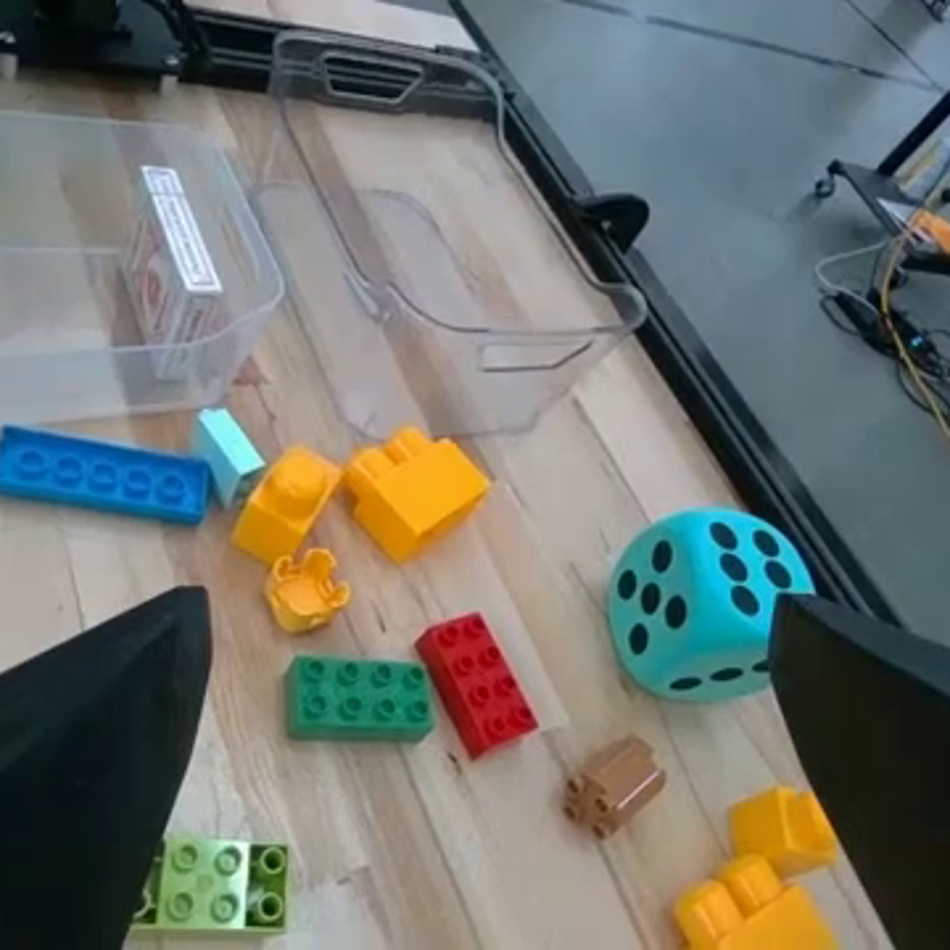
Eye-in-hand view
To keep the cyan die seen at (705,571) from colliding with the green brick seen at (352,697), which sideways direction in the image should it not be moved, left or right? -> left
If this photo were rotated a quarter turn anticlockwise, which part would the cyan die seen at (705,571) end up in, top or bottom? -> top
A box must be placed so both the green brick seen at (352,697) and the long blue brick seen at (64,471) are to its left in the image. Which one should it sit just beside, the green brick seen at (352,697) or the long blue brick seen at (64,471)? -> the green brick
If this photo were flipped upside down, would the long blue brick seen at (64,471) appear below the green brick seen at (352,697)? -> yes
After turning the picture upside down, would the long blue brick seen at (64,471) end up nearer the top edge than the green brick seen at (352,697)? -> no
